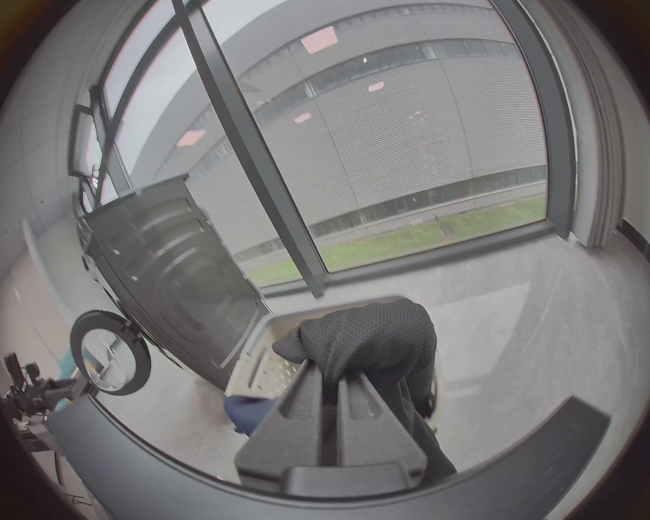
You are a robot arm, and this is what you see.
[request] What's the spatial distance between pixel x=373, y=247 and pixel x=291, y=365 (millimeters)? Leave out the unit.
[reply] 722
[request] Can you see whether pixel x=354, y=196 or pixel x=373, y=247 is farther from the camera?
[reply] pixel x=373, y=247
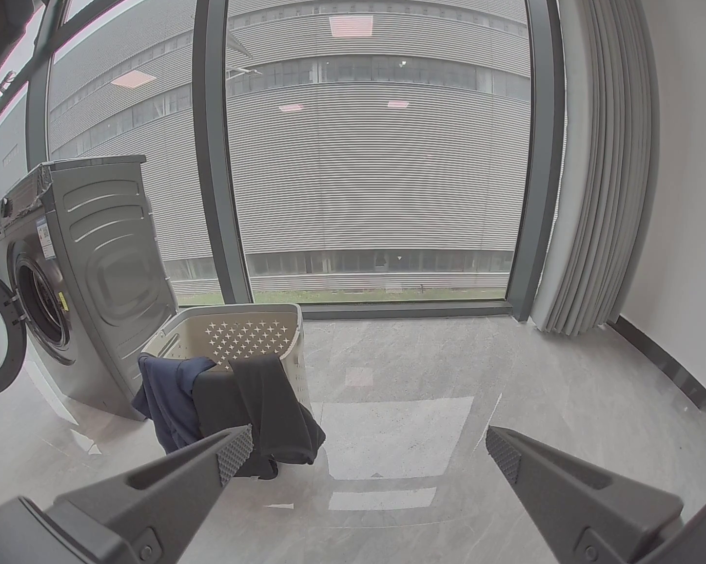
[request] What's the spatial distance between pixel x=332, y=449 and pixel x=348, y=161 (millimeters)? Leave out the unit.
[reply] 1104
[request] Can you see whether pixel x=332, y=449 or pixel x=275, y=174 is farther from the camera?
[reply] pixel x=275, y=174
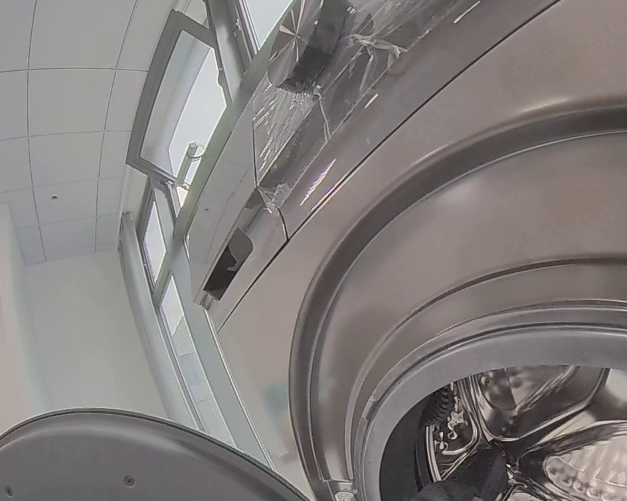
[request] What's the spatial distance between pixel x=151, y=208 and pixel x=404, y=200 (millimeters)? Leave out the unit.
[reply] 3763
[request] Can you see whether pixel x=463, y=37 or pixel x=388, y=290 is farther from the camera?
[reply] pixel x=388, y=290
